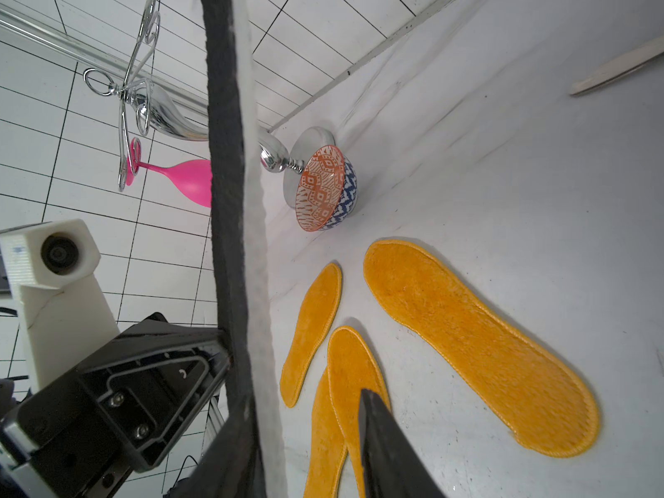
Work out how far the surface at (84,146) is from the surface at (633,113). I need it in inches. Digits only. 34.2
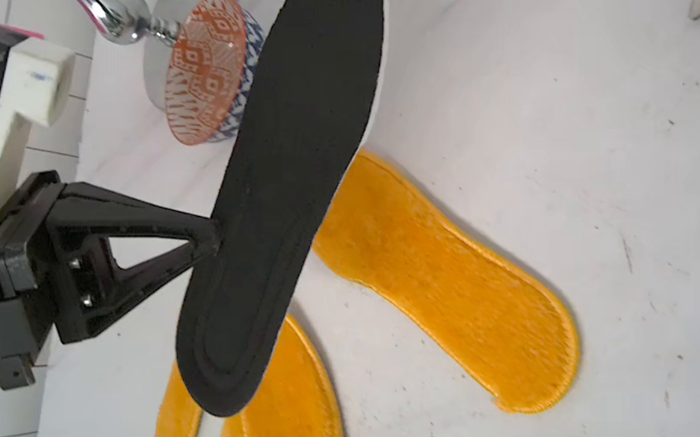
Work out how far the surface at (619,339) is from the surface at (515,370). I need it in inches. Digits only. 2.1
